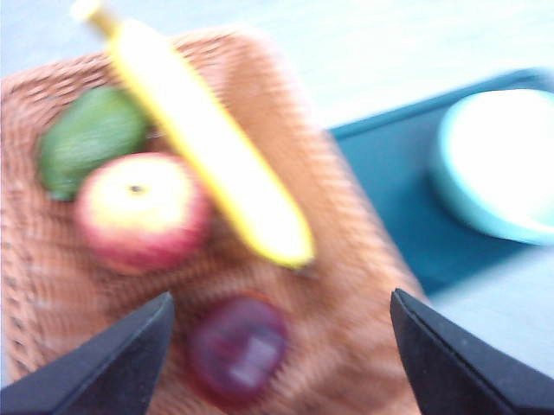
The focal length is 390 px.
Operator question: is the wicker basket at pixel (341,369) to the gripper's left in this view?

nope

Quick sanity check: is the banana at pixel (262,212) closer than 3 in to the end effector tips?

nope

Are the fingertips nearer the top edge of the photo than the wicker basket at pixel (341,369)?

Yep.

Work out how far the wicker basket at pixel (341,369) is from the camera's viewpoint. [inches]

From where the picture was taken, the wicker basket at pixel (341,369) is about 9.7 in away.

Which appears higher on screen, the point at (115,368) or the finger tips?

The finger tips are higher in the photo.

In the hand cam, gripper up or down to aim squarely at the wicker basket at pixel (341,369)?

In the camera picture, the jaws need to travel toward the wicker basket at pixel (341,369) by going down.

